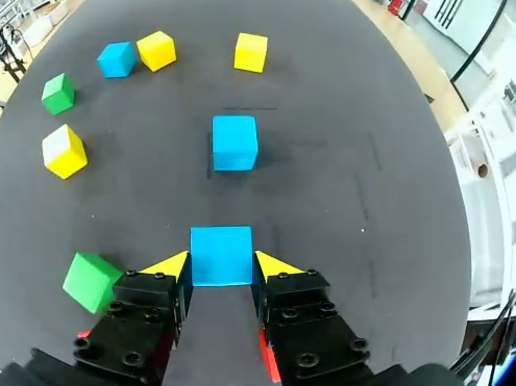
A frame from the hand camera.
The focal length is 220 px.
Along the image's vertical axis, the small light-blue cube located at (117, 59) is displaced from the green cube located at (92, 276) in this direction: up.
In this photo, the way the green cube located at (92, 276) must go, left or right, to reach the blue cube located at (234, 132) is right.
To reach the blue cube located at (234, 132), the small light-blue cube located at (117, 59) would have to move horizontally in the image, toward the right.
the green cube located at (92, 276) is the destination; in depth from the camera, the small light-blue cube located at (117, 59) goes closer
